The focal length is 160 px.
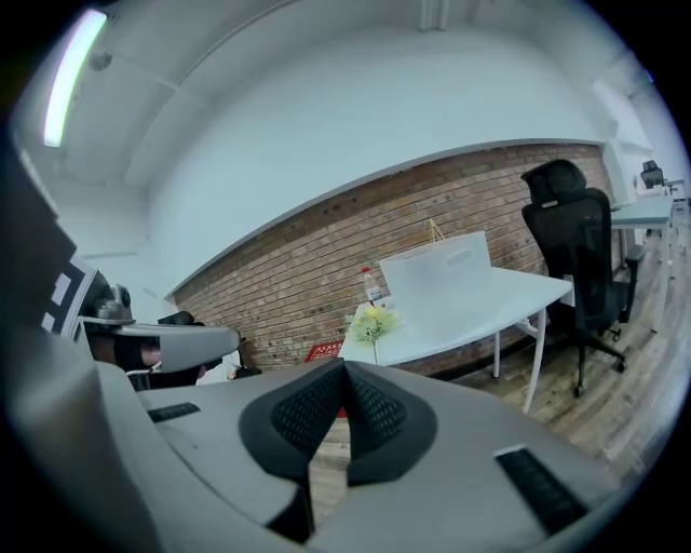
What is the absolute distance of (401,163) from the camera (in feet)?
2.36

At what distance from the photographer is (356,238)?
3.106 feet

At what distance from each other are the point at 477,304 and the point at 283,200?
101.9cm

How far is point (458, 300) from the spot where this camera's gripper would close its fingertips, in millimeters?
372

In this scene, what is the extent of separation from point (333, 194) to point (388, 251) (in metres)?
0.45

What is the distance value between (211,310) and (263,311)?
741 millimetres

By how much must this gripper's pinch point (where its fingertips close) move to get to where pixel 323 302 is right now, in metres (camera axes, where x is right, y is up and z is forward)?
(-0.134, -0.132, 0.937)

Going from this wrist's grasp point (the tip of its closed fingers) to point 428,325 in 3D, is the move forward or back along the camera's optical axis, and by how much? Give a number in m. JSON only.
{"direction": "forward", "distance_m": 0.290}

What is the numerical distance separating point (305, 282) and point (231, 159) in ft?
3.62

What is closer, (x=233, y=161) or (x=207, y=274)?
(x=233, y=161)

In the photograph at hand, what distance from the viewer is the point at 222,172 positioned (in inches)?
37.45

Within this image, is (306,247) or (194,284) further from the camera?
(194,284)

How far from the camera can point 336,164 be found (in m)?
0.78

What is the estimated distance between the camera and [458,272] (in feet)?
1.10

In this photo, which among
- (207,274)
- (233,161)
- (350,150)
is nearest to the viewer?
(350,150)

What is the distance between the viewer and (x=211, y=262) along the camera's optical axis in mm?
1150

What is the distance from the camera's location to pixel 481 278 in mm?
336

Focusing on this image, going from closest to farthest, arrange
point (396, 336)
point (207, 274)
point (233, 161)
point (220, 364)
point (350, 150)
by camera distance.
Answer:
point (396, 336)
point (350, 150)
point (233, 161)
point (220, 364)
point (207, 274)

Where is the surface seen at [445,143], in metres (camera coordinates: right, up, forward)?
(0.535, 0.702, 0.641)

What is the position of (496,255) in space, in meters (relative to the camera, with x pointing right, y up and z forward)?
(0.913, 0.117, 0.768)

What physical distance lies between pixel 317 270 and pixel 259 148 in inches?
37.01

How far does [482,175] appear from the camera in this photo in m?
0.72

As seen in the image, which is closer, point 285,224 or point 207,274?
point 285,224

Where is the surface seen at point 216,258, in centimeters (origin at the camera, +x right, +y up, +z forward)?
(-105.0, 13.1, 112.3)

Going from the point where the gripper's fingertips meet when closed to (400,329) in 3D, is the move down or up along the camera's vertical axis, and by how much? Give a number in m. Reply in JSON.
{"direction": "down", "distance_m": 0.132}

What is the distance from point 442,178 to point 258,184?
113.3 centimetres

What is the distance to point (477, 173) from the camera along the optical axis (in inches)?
28.68
